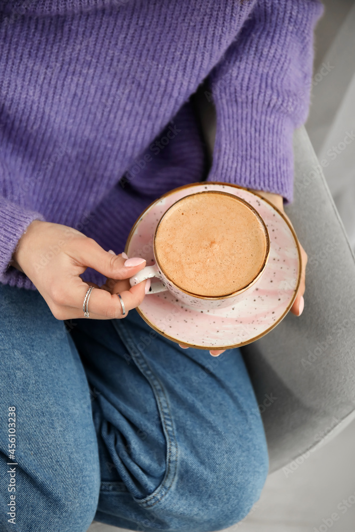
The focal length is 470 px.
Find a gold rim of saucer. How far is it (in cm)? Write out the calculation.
Pixel: (254, 337)
Edge pixels: (209, 181), (233, 348)
Size in the image = √((233 − 209)² + (348 − 181)²) = 169 px
Real size ≈ 14.9 cm
Distance = focal length × real size / size in the image = 470 × 14.9 / 169 = 41.4 cm
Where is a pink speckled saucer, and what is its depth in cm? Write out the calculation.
Pixel: (238, 314)
Edge pixels: (128, 255), (298, 282)
Size in the image = √((298 − 128)² + (282 − 255)²) = 172 px
Real size ≈ 15.8 cm
Distance = focal length × real size / size in the image = 470 × 15.8 / 172 = 43.2 cm
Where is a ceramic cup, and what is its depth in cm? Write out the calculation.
Pixel: (189, 294)
Edge pixels: (131, 285), (269, 254)
Size in the image = √((269 − 131)² + (285 − 254)²) = 141 px
Real size ≈ 11.7 cm
Distance = focal length × real size / size in the image = 470 × 11.7 / 141 = 39.0 cm
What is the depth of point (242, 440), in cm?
50.5
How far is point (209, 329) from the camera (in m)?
0.43
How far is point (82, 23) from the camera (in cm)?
44.7
